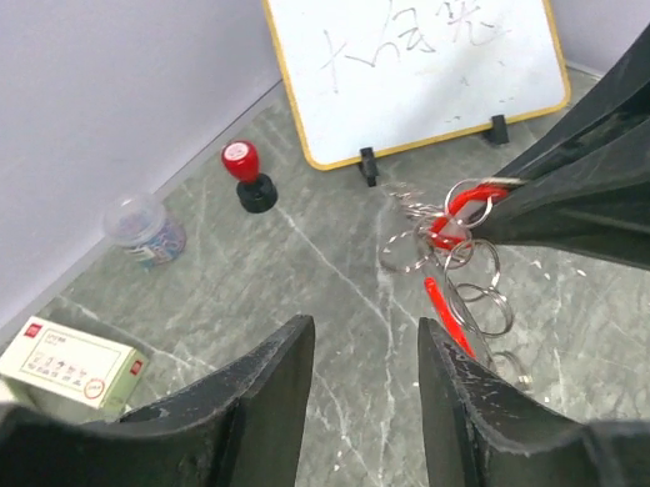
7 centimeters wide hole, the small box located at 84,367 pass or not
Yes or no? yes
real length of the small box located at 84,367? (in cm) 11.6
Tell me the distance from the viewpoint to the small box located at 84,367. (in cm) 41.5
